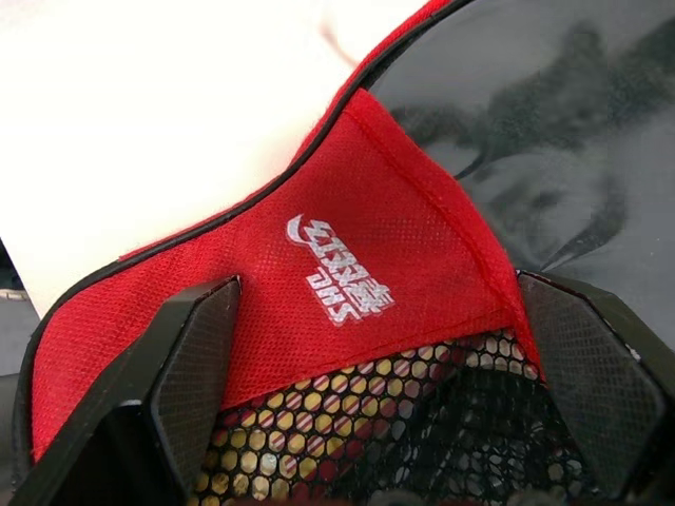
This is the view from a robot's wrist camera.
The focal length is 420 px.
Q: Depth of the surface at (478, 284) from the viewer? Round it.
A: 10 cm
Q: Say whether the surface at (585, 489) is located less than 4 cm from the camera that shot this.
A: no
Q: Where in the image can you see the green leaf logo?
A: I don't see a green leaf logo.
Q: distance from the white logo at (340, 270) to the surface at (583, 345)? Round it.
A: 5 cm
